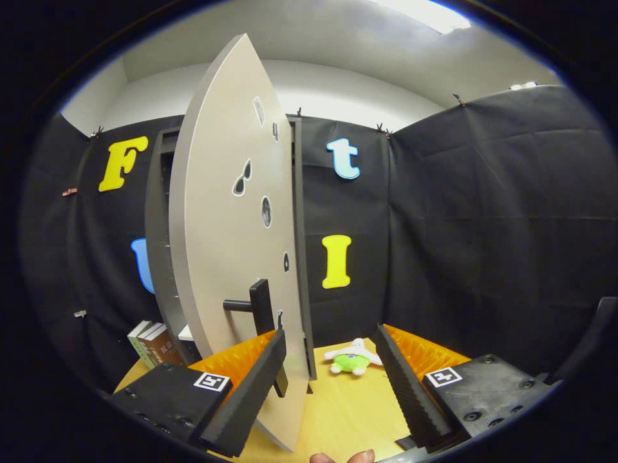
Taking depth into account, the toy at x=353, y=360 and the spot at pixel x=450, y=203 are 95.3 centimetres apart.
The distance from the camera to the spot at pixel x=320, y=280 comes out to 122.1 centimetres.
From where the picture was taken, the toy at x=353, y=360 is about 74.0 centimetres away.
